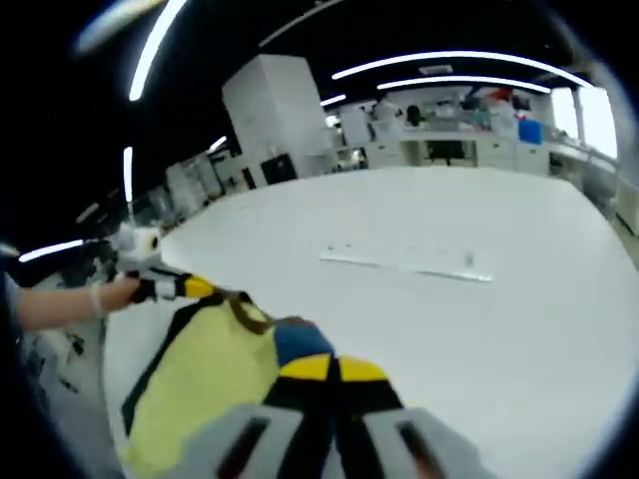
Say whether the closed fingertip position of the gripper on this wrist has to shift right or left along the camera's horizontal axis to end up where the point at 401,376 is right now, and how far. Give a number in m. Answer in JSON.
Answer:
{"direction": "right", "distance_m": 0.056}

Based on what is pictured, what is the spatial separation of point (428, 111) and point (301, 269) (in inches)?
246.97

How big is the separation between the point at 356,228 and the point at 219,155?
594.8cm

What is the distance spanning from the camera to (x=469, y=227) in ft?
1.05

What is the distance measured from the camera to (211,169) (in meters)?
4.91

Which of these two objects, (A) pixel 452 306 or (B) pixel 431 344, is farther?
(A) pixel 452 306

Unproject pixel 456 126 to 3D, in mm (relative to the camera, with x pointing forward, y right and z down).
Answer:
(2429, 2054, -2120)

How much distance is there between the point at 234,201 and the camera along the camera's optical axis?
4.161 feet

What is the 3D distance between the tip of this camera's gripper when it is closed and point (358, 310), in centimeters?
12.4

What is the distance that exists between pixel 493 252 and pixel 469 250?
41 millimetres

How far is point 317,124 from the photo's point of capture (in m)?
2.54

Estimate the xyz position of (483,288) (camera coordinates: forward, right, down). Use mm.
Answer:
(208, 192, 39)

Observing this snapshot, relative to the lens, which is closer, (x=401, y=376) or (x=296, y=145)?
(x=401, y=376)

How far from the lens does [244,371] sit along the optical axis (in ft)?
0.59

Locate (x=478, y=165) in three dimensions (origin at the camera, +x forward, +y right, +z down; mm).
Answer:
(1462, 1402, -868)

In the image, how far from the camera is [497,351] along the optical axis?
14.1 cm

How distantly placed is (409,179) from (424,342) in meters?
0.58

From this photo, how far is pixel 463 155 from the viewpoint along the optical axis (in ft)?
7.13

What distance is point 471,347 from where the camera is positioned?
0.16 metres

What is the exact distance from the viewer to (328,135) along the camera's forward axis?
7.022 ft

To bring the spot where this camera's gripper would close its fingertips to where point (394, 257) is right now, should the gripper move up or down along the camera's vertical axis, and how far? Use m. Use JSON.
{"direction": "up", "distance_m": 0.055}

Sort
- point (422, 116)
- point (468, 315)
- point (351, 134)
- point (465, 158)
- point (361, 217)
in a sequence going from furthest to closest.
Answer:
point (422, 116), point (465, 158), point (351, 134), point (361, 217), point (468, 315)

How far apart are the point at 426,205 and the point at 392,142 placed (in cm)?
174.4

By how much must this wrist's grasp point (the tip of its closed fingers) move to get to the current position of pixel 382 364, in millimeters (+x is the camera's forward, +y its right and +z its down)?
(53, 41, 49)

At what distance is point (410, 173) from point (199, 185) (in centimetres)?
589.3

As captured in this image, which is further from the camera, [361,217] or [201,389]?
[361,217]

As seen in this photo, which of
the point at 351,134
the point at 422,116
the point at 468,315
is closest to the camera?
the point at 468,315
